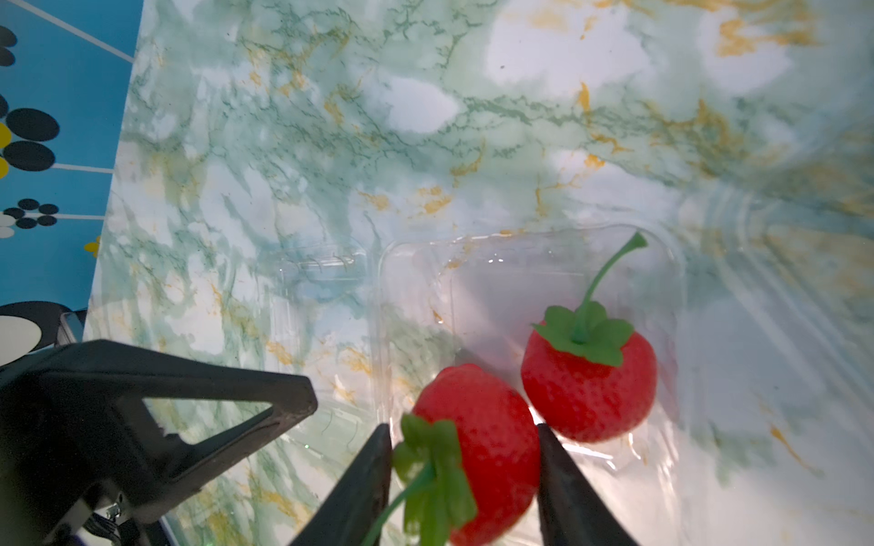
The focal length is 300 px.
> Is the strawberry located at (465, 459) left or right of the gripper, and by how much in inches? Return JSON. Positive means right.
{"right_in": 0.1}
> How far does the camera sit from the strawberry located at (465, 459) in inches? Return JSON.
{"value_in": 3.2}
